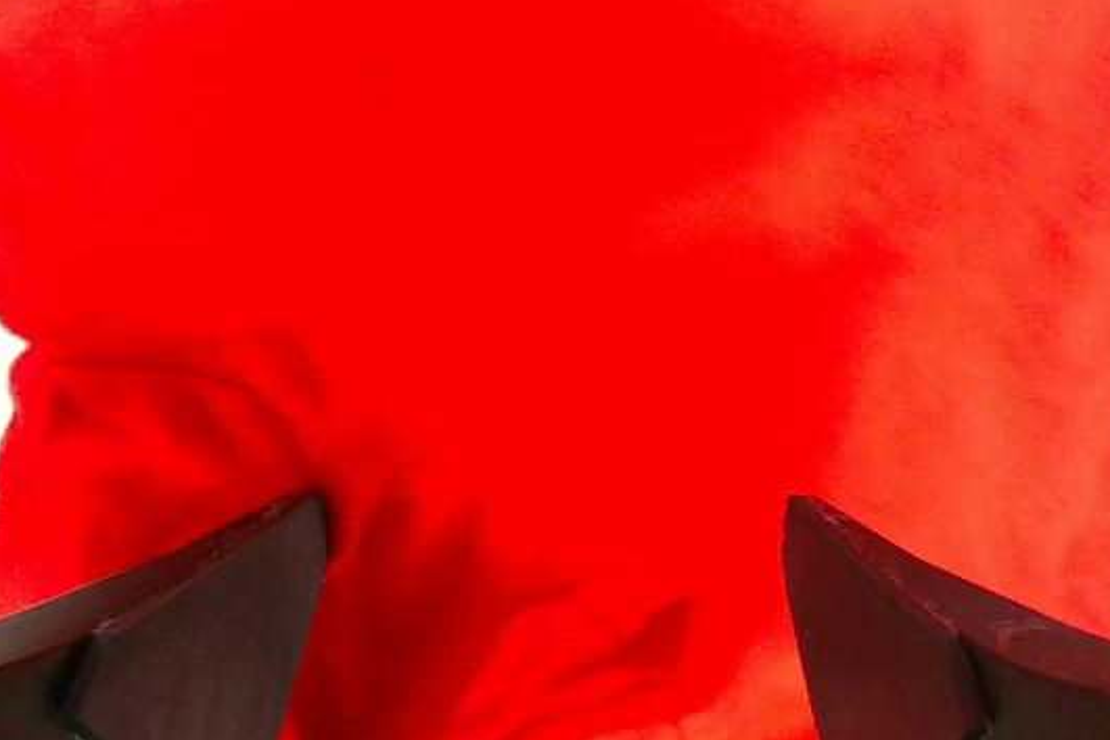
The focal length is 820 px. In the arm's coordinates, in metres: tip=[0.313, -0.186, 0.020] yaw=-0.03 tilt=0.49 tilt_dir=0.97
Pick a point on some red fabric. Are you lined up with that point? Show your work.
Red fabric: pixel (573, 235)
Going straight down, the gripper lands at: (541, 496)
Gap right in the picture ≈ 0.008 m
Gap up in the picture ≈ 0.047 m
Picture right, in the arm's axes = (cos(yaw), sin(yaw)) = (cos(-0.03), sin(-0.03)) = (1.000, -0.030)
Picture up, in the arm's axes = (-sin(yaw), cos(yaw)) = (0.030, 1.000)
Move = gap right × picture right + gap up × picture up = 0.008 × (1.000, -0.030) + 0.047 × (0.030, 1.000) = (0.009, 0.047) m
Goal = tip + move = (0.313, -0.186) + (0.009, 0.047) = (0.322, -0.139) m
Distance to move = √(0.009² + 0.047²) = 0.048 m
Lined up (within 0.02 m)? 0.048 ≥ 0.02, so no
